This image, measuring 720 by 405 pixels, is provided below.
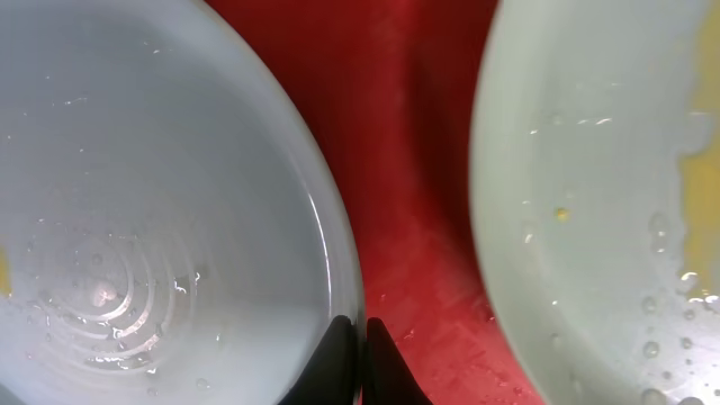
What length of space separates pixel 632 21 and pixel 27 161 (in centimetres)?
16.1

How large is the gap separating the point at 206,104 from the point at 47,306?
88mm

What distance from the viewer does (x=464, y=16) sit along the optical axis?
0.281ft

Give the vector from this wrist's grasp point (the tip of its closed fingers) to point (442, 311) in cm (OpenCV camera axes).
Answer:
(2.5, -0.3, 1.0)

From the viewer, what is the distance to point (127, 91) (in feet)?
0.326

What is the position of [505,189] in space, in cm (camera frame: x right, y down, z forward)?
(3.6, -0.3, 8.9)

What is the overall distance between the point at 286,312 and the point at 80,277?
0.067 m

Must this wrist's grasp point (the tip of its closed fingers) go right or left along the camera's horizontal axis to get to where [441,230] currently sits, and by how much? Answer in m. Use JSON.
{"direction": "right", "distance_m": 0.023}

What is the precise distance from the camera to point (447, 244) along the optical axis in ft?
0.326

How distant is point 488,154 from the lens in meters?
0.088

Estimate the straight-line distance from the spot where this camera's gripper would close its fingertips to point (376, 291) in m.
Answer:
0.015

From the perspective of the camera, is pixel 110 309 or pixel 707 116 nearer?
pixel 707 116

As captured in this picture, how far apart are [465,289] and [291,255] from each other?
0.050 m

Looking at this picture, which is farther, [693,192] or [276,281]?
[276,281]

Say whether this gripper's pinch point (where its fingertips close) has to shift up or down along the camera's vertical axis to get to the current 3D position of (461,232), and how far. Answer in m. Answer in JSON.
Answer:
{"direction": "up", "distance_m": 0.026}

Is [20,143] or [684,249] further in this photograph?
[20,143]

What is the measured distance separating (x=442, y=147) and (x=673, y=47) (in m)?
0.052

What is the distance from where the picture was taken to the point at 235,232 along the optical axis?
0.346 feet

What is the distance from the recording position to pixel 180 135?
101 millimetres

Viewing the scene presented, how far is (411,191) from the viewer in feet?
0.320

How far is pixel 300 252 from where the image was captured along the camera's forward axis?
4.12 inches

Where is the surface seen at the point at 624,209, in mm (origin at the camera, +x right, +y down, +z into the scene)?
(63, 2, 86)

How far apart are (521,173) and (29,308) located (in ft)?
0.513

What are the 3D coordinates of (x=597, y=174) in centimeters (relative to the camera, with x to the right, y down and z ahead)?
(5.7, -0.6, 8.5)

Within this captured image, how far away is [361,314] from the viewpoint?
108mm
